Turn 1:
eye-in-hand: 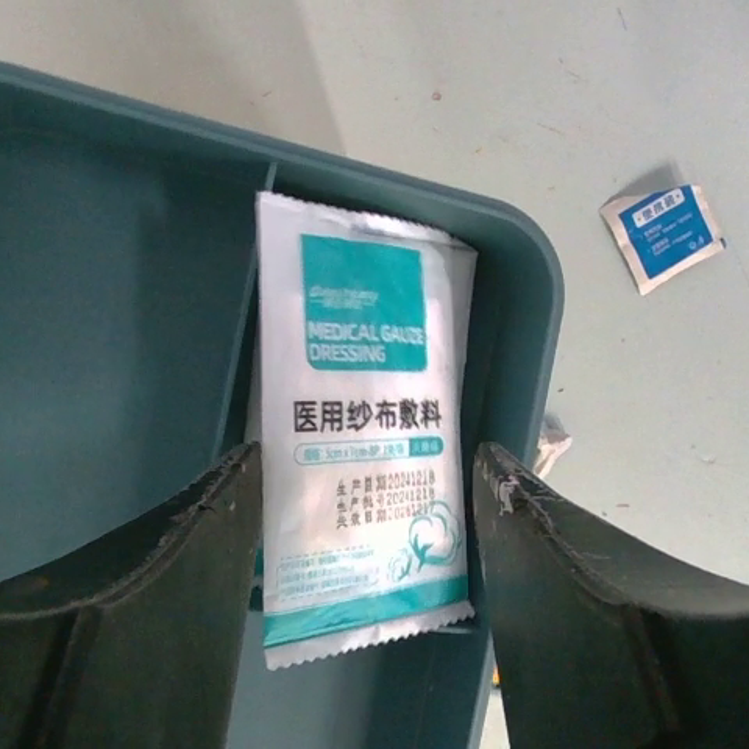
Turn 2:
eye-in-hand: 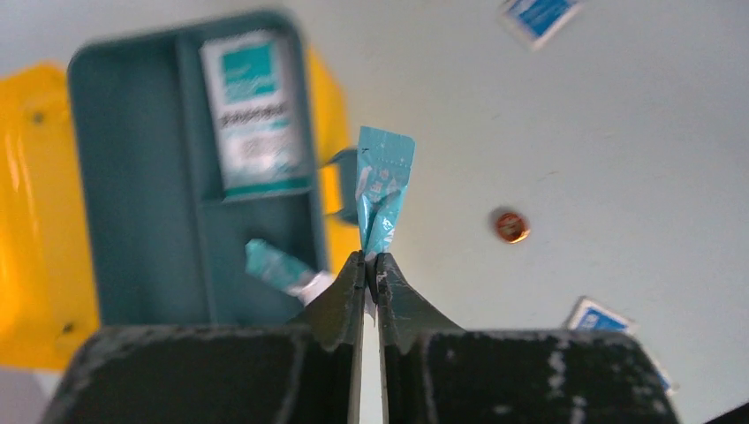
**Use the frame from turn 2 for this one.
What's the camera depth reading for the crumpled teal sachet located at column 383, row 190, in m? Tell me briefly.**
Close to 0.130m.

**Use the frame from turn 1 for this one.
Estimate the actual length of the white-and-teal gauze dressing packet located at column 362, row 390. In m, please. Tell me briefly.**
Best guess, 0.104m.

